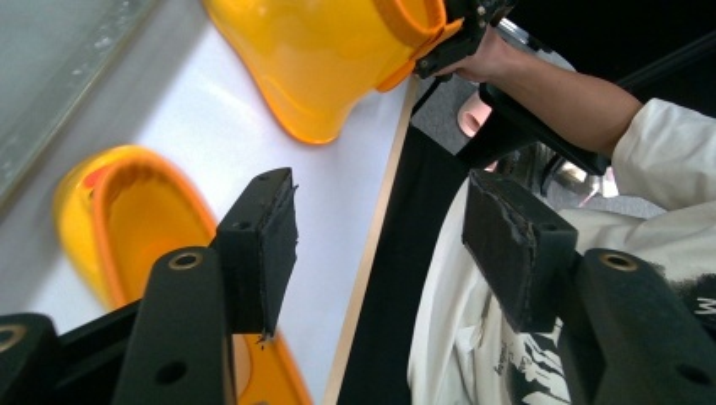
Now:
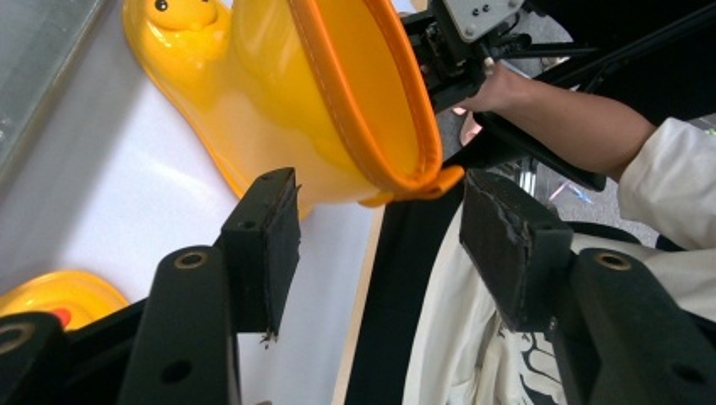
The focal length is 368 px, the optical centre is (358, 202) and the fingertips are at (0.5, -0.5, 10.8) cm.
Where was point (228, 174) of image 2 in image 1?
[271, 99]
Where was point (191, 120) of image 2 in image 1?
[244, 54]
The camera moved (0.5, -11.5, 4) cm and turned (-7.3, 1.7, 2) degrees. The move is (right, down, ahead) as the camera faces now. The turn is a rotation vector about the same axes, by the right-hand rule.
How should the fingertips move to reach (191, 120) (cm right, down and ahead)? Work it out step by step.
In image 1: (244, 54)
Lens distortion: small
Corrected for the turn = (244, 54) rotated by (7.3, -1.7, -2) degrees = (218, -1)
Parallax in y = -1 − 120 = -121 px
Pixels from centre = -1 − 202 = -203 px
Depth = (focal length × move down − pixels from centre × move ahead) ÷ parallax = (368 × (-11.5) − (-203) × 4) ÷ (-121) = (-4232 − (-812)) ÷ (-121) = -3420 ÷ (-121) = 28.3 cm
Right of the camera = (x − centre x) × depth ÷ focal length = (191 − 358) × 28.3 ÷ 368 = -12.8 cm
Down from the camera = (y − centre y) × depth ÷ focal length = (120 − 202) × 28.3 ÷ 368 = -6.3 cm
From the fingertips = (right, down, depth) − fingertips = (-12.8, -6.3, 28.3) − (0.5, -0.5, 10.8) = (-13.3, -5.8, 17.5) cm
Between the fingers? no
